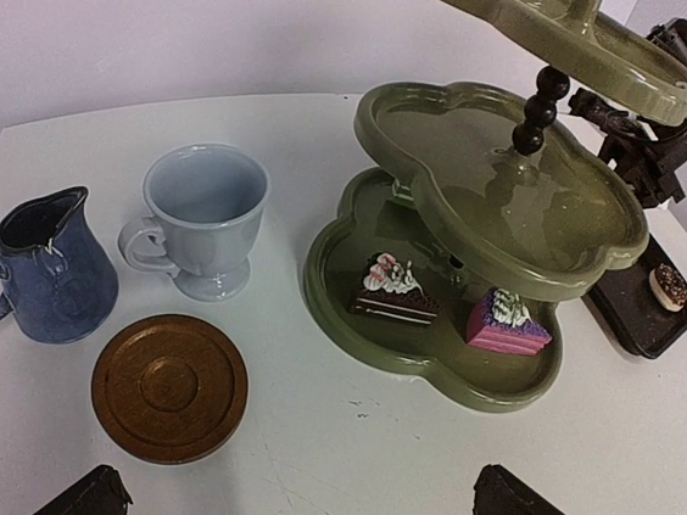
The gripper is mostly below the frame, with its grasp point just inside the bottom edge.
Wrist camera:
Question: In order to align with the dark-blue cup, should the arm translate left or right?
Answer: left

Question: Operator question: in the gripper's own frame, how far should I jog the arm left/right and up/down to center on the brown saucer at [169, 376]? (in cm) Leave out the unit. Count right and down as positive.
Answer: [-9.2, 8.9]

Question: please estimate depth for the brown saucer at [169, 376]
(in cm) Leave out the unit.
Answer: 27.2

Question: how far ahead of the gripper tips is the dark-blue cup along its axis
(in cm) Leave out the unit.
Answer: 16.1

